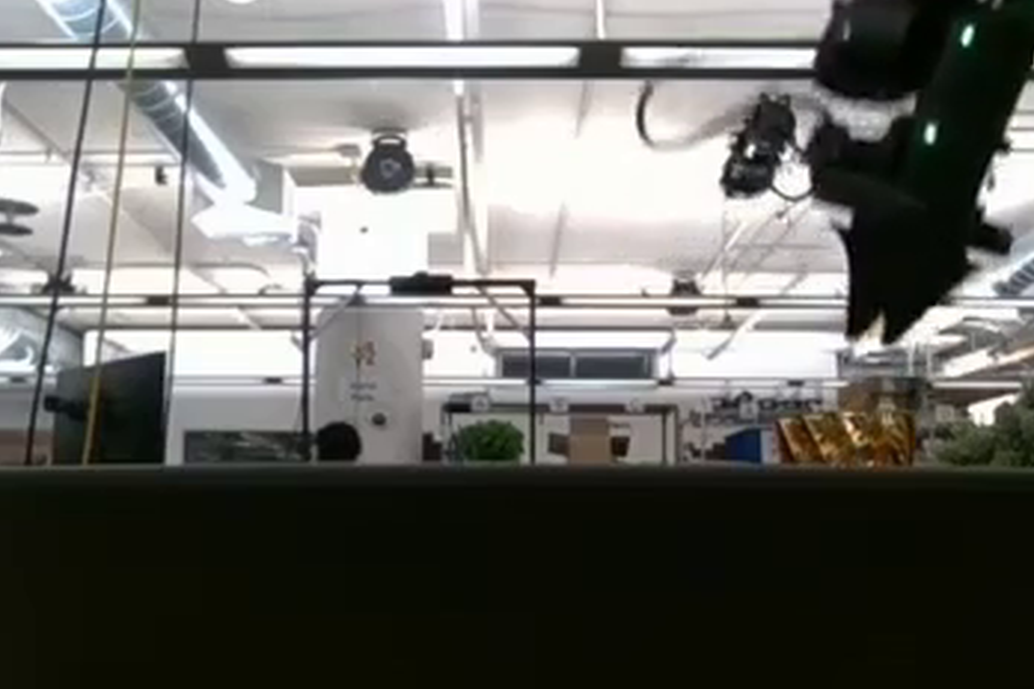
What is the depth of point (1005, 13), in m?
0.566
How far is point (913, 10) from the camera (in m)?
0.610
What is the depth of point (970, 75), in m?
0.579
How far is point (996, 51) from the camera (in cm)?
57.2
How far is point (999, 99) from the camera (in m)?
0.580
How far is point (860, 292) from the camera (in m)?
0.620
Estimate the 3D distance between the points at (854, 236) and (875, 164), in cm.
5.0
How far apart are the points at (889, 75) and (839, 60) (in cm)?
3.8
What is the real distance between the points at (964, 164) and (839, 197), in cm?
9.1
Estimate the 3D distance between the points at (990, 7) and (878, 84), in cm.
8.0
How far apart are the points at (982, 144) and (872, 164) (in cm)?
6.3
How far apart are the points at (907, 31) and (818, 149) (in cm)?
8.7
